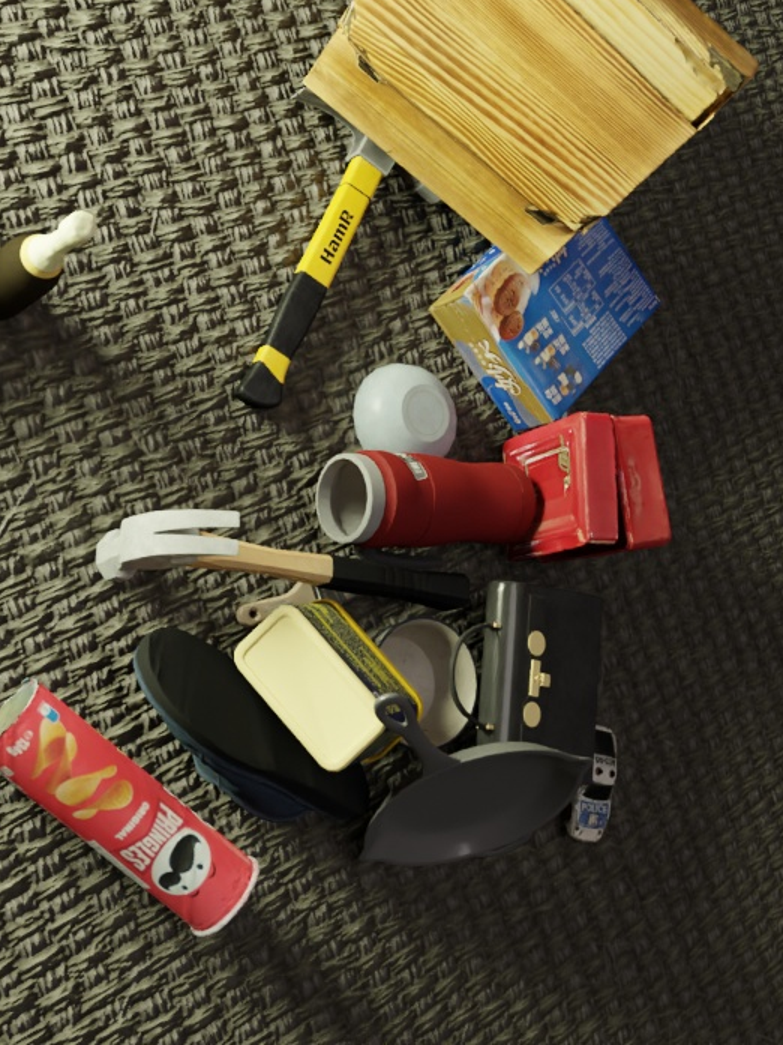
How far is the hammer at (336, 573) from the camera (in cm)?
113.6
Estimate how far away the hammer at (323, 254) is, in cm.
123.4
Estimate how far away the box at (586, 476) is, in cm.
128.3
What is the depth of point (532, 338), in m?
1.32
